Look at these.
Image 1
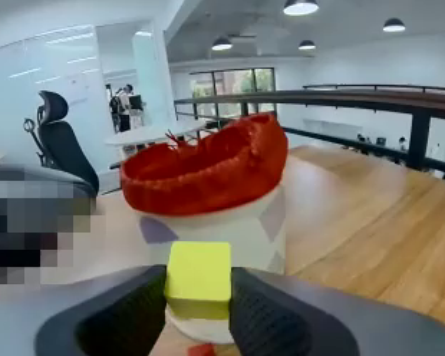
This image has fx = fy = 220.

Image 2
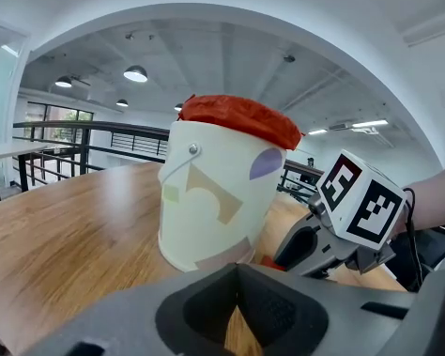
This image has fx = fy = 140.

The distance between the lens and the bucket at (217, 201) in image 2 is 15.3 centimeters.
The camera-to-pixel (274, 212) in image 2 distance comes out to 51.5 centimeters.
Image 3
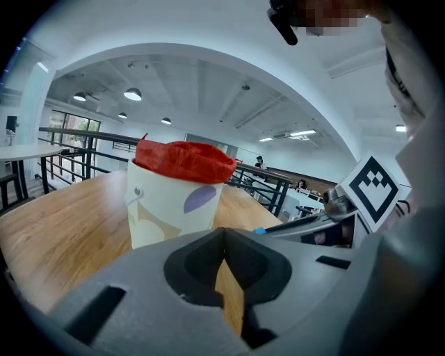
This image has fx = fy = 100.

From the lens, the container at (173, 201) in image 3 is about 11.9 centimeters away.
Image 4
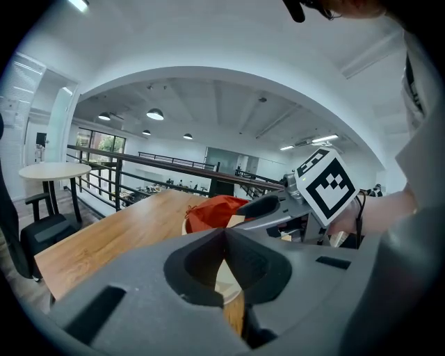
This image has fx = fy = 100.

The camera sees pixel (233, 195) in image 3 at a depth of 75.1 centimeters.
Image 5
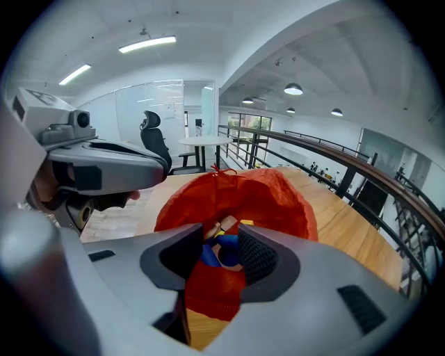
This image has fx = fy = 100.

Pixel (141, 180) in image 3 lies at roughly 11.0 centimeters from the camera.
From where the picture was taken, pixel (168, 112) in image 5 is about 260.5 centimeters away.
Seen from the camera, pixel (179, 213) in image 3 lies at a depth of 12.5 centimeters.
